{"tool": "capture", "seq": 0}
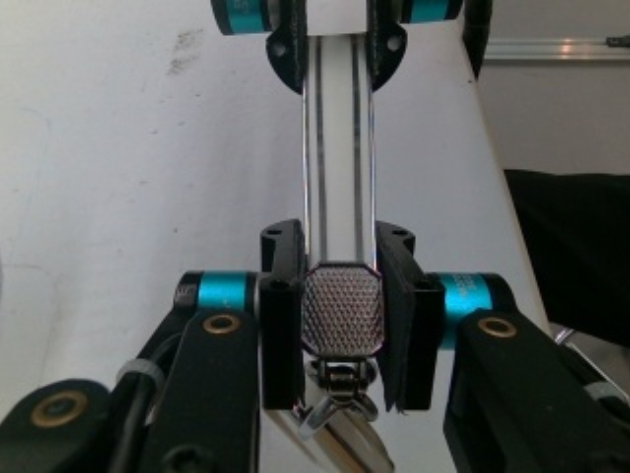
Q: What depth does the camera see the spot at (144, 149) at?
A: About 28.5 cm
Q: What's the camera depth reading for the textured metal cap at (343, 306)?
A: About 8.9 cm
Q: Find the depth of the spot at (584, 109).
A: About 93.5 cm
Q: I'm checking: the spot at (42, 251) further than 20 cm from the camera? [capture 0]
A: Yes
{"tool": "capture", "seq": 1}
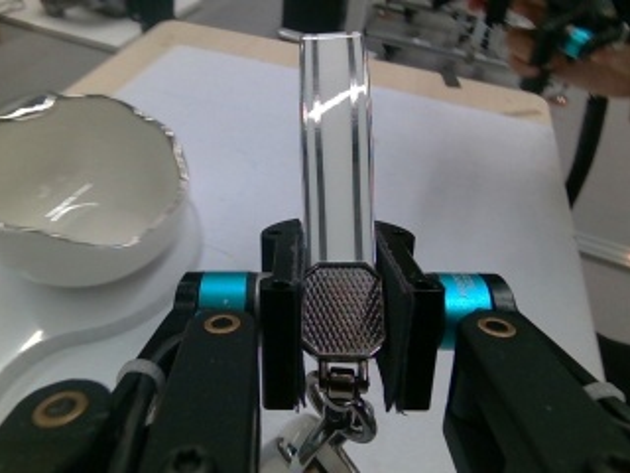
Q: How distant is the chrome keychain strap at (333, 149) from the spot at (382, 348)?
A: About 4.4 cm
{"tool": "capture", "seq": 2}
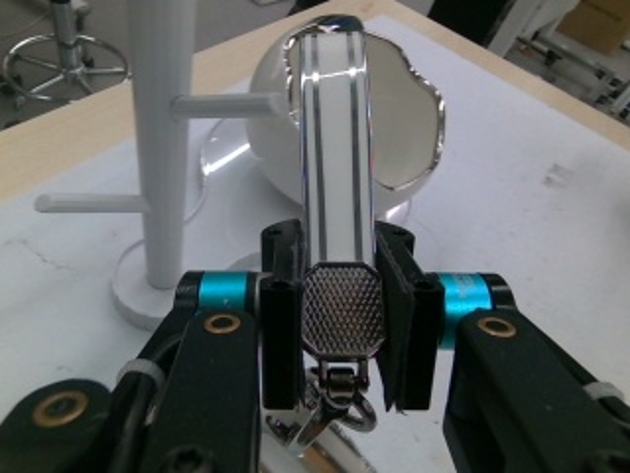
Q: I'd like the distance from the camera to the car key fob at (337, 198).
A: About 9.3 cm
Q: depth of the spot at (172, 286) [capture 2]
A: About 23.8 cm
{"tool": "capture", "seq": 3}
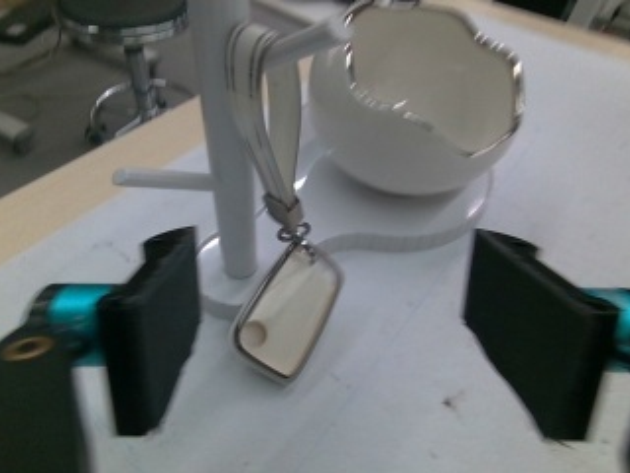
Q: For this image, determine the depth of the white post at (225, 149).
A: About 17.3 cm
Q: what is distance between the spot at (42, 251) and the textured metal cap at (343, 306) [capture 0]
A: About 23.7 cm
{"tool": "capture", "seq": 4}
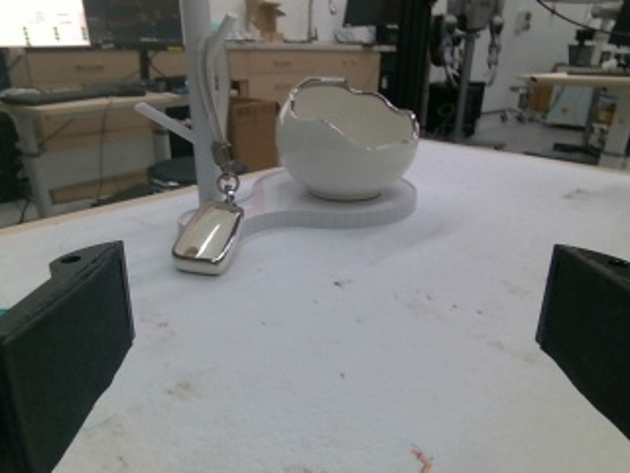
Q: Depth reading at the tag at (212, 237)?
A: About 31.2 cm
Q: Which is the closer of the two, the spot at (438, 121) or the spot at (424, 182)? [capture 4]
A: The spot at (424, 182)
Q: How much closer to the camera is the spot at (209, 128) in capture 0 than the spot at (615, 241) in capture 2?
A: 11.4 cm
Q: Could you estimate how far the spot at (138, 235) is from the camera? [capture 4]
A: About 35.4 cm
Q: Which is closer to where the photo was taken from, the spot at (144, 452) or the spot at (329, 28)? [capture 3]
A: The spot at (329, 28)
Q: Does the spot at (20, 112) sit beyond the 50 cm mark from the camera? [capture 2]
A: Yes
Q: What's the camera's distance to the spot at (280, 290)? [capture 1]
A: About 7.6 cm
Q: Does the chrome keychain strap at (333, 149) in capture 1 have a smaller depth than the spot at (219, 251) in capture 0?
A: Yes
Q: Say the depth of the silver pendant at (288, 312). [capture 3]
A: About 21.4 cm
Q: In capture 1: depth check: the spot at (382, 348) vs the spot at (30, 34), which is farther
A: The spot at (30, 34)
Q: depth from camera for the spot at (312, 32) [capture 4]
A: About 320.9 cm
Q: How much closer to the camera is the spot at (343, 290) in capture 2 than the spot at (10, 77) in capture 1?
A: 155.2 cm
